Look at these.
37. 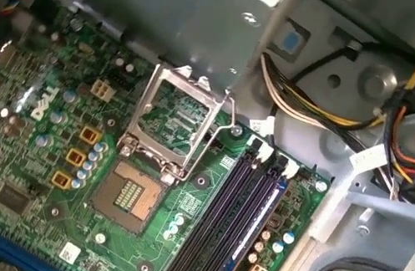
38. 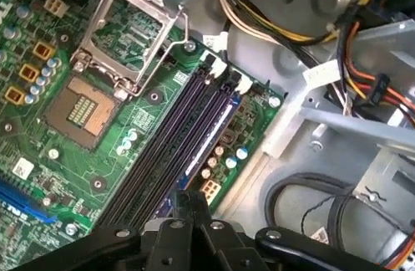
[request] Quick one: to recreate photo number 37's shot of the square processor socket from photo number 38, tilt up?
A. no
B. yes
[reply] B
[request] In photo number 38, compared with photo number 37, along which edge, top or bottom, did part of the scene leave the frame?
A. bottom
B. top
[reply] B
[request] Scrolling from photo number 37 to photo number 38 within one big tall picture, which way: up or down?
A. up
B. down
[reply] B
